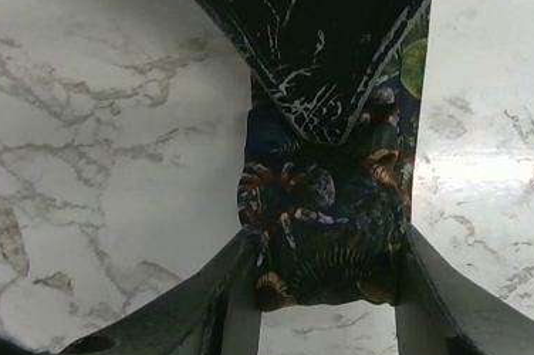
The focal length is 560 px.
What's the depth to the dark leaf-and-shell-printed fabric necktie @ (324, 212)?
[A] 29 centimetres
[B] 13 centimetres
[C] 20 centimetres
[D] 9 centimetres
[B] 13 centimetres
